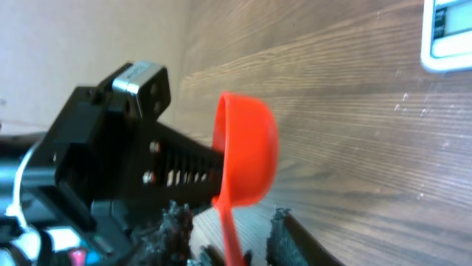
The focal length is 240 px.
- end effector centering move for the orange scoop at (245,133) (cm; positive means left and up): -0.5, 2.1
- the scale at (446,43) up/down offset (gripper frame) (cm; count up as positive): 5.8
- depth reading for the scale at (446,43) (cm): 16.6
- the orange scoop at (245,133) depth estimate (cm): 11.8
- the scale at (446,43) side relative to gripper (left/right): right
